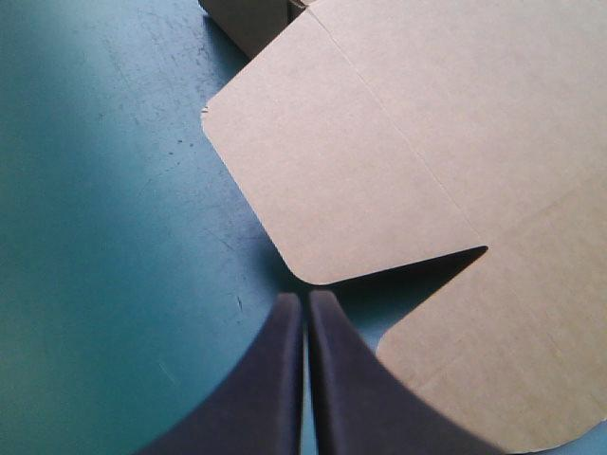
Say the depth of the point at (x=391, y=78). Reply in plain English.
Answer:
I'd say 11.2 inches.
Tell me the distance from the viewpoint to the point at (x=14, y=218). Reply in plain English.
Answer:
13.4 inches, roughly.
The point at (x=543, y=307) and the point at (x=198, y=100): how much farther off is the second one? Reply in plain English.
Answer:
Depth difference is 6.2 inches.
Compared with the point at (x=48, y=283), is the point at (x=463, y=308) farther from the camera?
Answer:
No
Where along the depth axis is the point at (x=448, y=400), counting from the camera? Reply in plain English.
Answer:
Roughly 9.2 inches.
